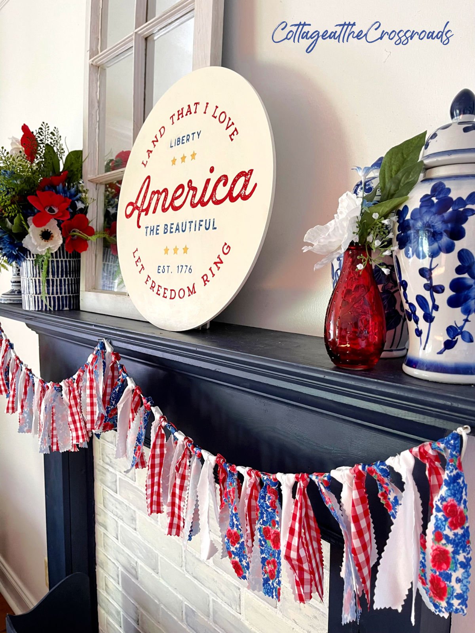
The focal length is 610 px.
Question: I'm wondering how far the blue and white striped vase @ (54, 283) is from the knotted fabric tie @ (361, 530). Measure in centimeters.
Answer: 100.5

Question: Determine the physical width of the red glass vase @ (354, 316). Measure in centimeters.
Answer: 7.3

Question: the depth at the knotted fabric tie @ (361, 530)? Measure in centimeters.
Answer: 82.4

